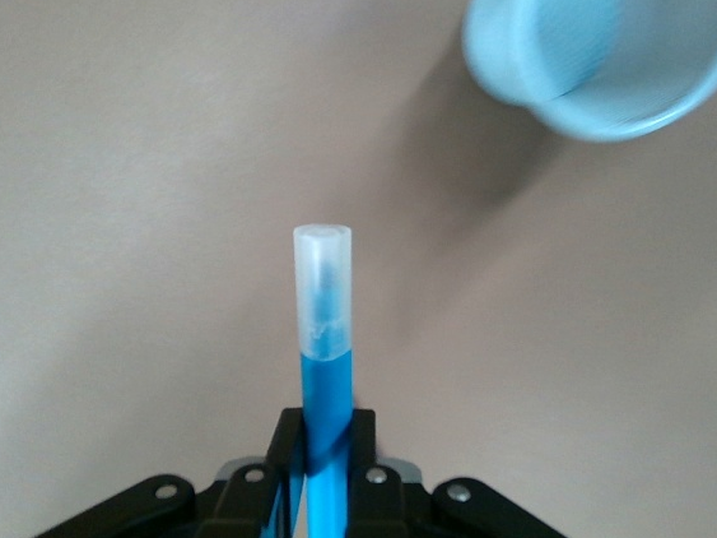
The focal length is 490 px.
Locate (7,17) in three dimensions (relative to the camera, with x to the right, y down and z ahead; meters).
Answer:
(-0.184, -0.132, 0.256)

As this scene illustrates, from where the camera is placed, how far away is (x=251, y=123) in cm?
28.1

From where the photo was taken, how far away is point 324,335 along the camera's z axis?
144 mm

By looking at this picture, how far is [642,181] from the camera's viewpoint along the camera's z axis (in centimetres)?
30.3

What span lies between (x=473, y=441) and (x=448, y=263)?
15.2 centimetres

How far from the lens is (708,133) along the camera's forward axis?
0.292 meters

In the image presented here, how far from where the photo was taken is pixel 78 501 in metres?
0.390

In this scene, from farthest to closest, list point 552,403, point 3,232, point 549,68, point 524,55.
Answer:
point 552,403
point 3,232
point 549,68
point 524,55

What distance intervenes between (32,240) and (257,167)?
149mm

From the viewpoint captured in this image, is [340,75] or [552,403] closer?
[340,75]

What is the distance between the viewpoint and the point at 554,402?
0.368 metres

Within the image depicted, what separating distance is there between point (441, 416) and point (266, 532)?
0.285m

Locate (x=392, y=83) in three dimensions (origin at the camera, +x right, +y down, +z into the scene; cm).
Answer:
(1.9, -10.4, 27.5)

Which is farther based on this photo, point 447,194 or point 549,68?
point 447,194

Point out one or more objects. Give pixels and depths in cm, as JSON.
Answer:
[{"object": "blue marker", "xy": [324, 335], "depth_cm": 14.4}, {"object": "blue cup", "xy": [608, 43], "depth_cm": 26.4}]

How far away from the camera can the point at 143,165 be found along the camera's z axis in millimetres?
288

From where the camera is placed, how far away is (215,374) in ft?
1.138

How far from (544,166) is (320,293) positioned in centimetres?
21.1
